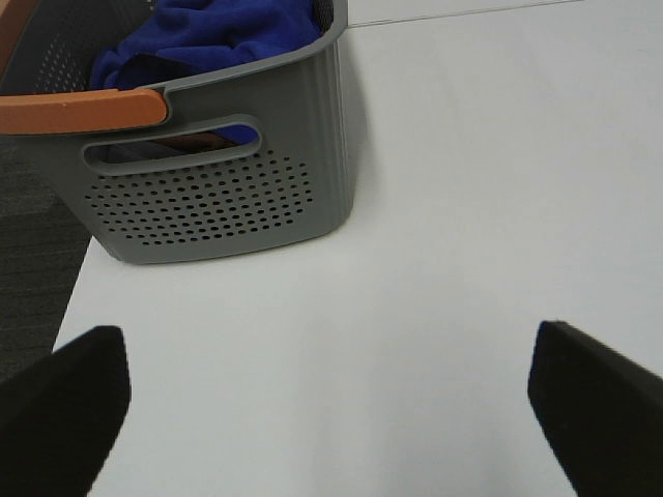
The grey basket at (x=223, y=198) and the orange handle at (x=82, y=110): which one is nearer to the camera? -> orange handle
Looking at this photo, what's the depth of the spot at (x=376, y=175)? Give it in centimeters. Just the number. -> 50.6
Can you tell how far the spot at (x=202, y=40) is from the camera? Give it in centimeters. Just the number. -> 51.9
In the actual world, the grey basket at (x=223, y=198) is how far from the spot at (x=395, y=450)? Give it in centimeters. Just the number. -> 21.8
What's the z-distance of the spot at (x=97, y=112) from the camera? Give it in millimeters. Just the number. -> 311
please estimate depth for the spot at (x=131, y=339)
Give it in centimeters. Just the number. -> 41.8
